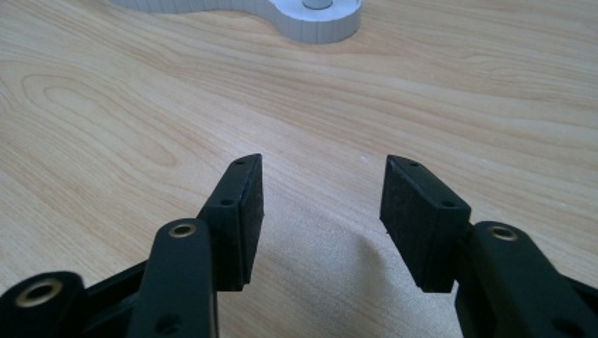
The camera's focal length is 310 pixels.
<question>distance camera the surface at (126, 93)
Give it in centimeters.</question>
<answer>17.0 centimeters.</answer>
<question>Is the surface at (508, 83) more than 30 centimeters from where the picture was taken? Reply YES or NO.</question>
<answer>NO.</answer>
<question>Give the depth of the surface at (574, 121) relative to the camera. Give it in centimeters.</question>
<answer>15.3 centimeters.</answer>
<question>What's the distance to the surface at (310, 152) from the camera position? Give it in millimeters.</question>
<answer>143 millimeters.</answer>
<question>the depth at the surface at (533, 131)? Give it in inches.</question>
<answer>5.9 inches.</answer>
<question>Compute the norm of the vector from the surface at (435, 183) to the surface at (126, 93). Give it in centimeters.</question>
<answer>16.5 centimeters.</answer>
